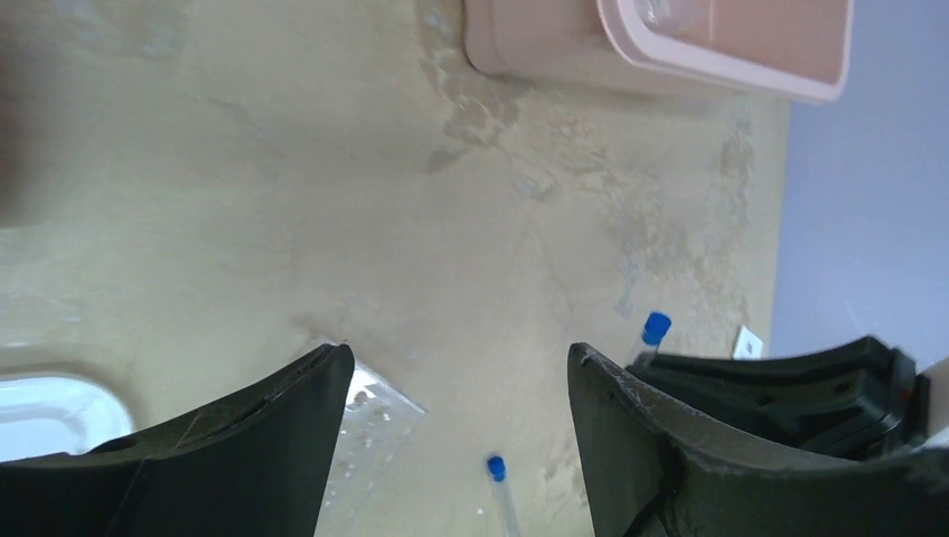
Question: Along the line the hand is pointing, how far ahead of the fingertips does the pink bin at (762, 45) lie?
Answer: 33.4 cm

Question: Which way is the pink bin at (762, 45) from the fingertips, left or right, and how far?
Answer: right: 24.7 cm

